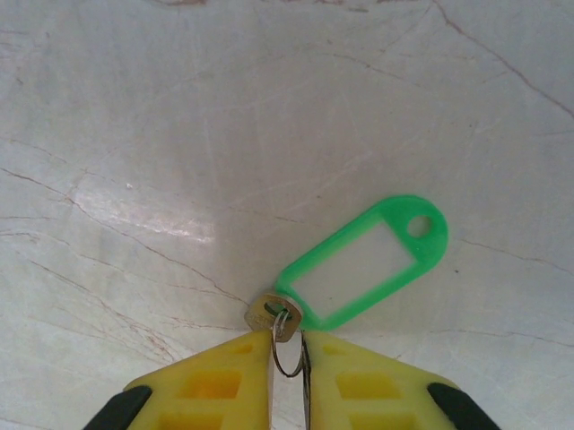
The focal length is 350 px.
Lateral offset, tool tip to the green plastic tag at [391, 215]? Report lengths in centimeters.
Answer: Right: 2.5 centimetres.
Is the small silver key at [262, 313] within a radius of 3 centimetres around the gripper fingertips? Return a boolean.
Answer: True
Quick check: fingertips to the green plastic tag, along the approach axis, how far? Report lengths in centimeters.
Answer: 1.0 centimetres.
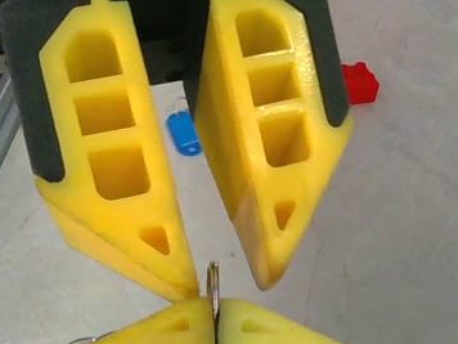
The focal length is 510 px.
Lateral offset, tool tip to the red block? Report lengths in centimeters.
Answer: Right: 12.7 centimetres.
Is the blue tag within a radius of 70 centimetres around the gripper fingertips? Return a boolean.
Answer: True
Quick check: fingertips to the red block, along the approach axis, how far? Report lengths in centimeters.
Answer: 33.7 centimetres.
